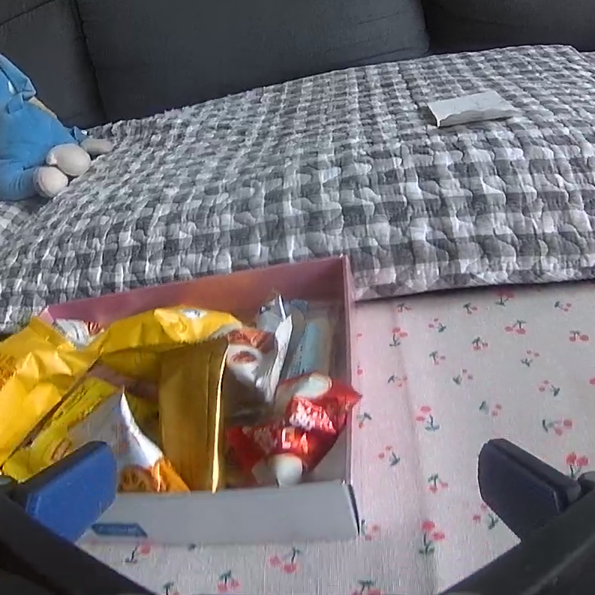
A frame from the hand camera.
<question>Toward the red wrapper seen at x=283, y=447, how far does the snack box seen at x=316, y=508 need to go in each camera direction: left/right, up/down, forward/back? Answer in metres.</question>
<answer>Left: 0.015 meters; up: 0.027 meters; forward: 0.011 meters.</answer>
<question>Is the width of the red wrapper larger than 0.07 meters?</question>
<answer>No.</answer>
